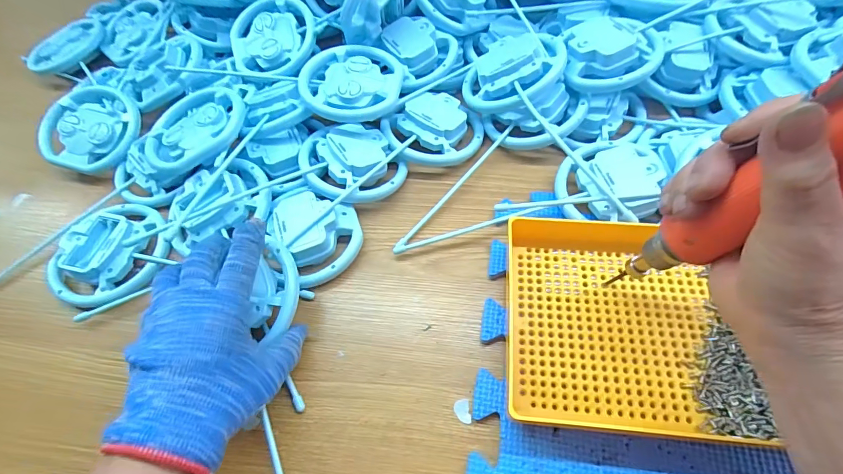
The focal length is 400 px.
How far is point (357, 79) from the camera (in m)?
0.401
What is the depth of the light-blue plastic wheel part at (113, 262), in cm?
37.3
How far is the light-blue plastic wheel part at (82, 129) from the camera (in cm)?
45.9
